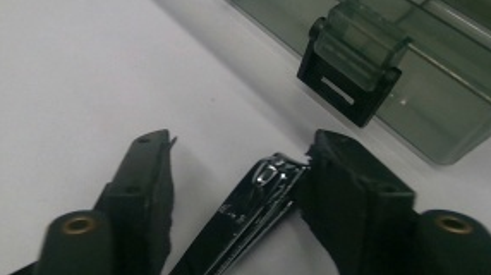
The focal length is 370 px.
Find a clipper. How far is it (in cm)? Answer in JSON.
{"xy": [258, 203], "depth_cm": 9.0}
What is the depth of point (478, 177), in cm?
11.0
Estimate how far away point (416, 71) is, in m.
0.09
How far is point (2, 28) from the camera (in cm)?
14.3
